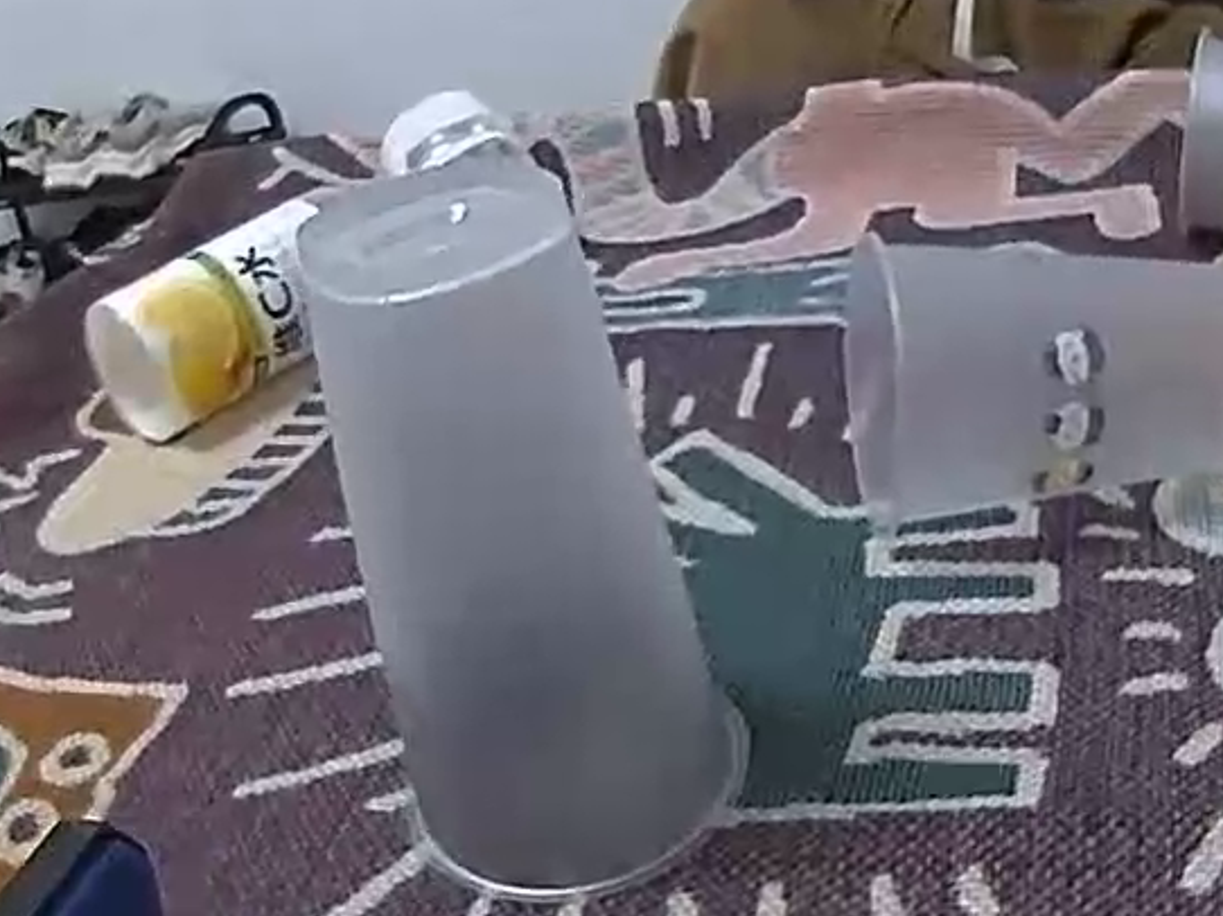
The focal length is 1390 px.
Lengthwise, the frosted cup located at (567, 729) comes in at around 165 mm.
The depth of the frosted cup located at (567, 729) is 296 mm.
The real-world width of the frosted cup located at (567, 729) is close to 64 mm.
